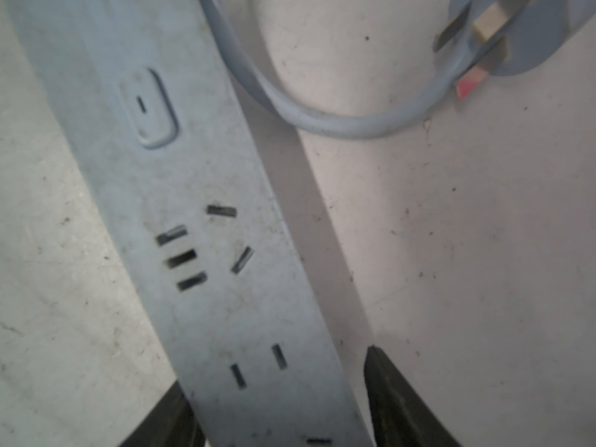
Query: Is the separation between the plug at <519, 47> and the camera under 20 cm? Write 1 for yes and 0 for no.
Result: 1
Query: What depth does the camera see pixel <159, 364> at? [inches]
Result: Depth: 3.4 in.
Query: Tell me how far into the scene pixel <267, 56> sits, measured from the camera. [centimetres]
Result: Maybe 8.1 cm.
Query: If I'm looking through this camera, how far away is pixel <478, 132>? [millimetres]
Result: Its depth is about 94 mm.
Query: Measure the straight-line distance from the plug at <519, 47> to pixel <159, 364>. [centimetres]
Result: About 16.2 cm.
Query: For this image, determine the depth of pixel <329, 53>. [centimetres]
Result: Around 8.3 cm.
